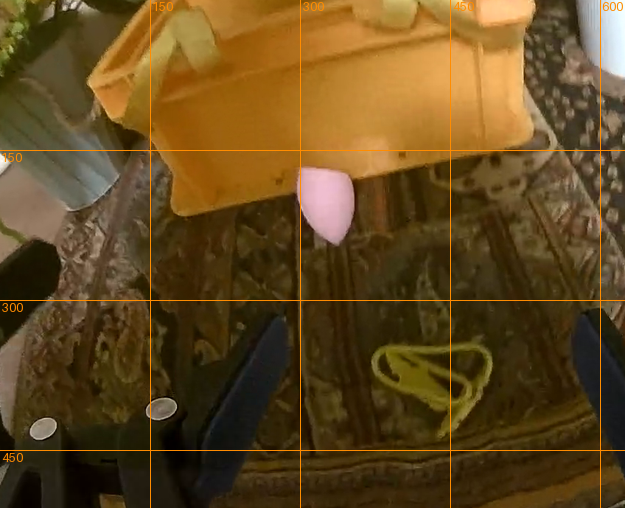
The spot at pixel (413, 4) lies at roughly 206 mm from the camera.
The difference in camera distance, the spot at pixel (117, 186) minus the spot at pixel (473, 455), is 231 mm.
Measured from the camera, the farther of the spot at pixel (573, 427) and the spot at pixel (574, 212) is the spot at pixel (574, 212).
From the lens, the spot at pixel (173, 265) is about 347 mm away.
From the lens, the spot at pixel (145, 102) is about 265 mm away.
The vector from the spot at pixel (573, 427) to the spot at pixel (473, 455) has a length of 53 mm.
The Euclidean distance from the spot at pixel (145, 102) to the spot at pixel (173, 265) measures 130 mm.
